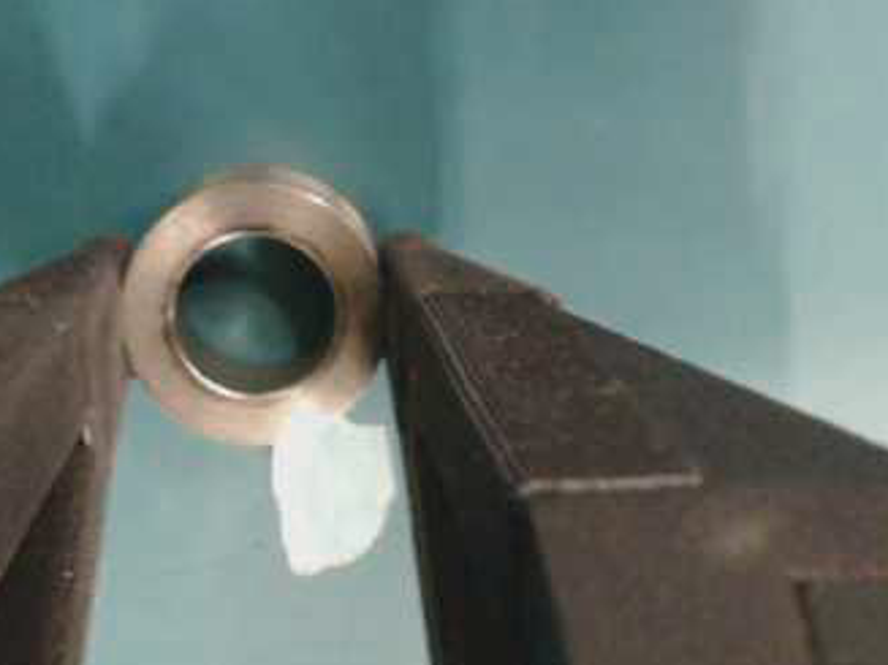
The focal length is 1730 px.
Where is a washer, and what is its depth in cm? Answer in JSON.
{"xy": [256, 302], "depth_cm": 15.6}
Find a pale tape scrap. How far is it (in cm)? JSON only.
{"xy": [329, 492], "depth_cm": 16.0}
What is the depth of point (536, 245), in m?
0.15
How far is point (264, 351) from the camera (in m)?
0.16
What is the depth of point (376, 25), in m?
0.15
